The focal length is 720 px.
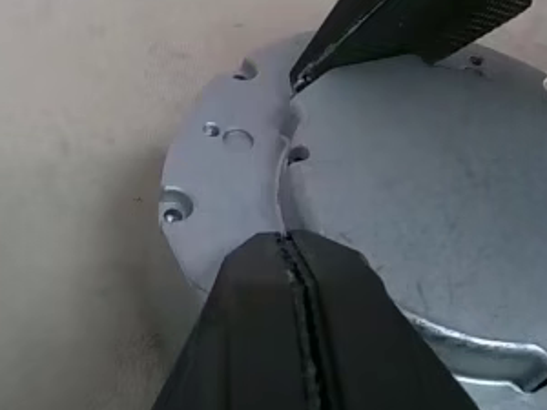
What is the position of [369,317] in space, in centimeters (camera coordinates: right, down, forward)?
(1.0, 1.1, 7.5)

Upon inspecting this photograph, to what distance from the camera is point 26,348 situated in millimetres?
119

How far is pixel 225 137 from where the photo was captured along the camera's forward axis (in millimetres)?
123

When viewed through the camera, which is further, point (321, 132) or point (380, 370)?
point (321, 132)

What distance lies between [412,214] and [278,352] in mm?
51

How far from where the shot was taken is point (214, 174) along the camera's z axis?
0.385ft

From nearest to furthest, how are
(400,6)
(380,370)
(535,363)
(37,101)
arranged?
(380,370)
(535,363)
(400,6)
(37,101)

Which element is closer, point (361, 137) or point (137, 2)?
point (361, 137)

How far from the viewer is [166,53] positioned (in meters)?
0.171

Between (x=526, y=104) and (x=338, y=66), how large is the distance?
3.5cm

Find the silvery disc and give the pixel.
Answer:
(478, 206)

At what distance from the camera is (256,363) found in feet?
0.216

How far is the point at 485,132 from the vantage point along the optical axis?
0.421ft

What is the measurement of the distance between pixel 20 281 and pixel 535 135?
0.094 metres

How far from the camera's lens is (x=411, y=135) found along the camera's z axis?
124mm

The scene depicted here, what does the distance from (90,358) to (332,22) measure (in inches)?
2.80

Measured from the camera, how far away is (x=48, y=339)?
0.121 m

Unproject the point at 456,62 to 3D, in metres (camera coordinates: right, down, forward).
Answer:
(0.034, -0.027, 0.139)
